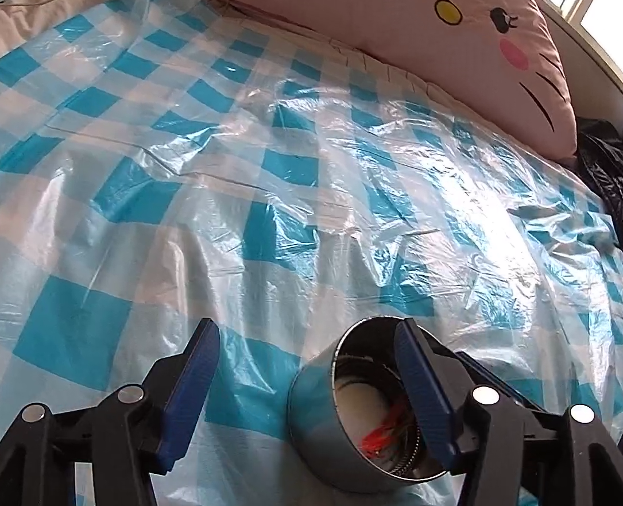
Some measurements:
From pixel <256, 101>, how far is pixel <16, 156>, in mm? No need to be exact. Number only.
311
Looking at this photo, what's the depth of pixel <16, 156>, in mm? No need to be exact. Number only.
183
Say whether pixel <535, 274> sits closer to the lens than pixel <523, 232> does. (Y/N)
Y
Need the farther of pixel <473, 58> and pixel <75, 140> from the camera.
pixel <473, 58>
